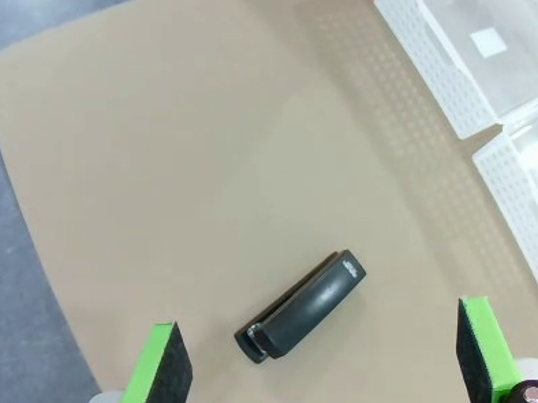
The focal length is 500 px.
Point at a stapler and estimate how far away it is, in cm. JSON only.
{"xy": [302, 308], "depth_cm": 37.8}
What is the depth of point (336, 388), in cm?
41.2
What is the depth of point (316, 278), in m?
0.396
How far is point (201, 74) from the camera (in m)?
0.468
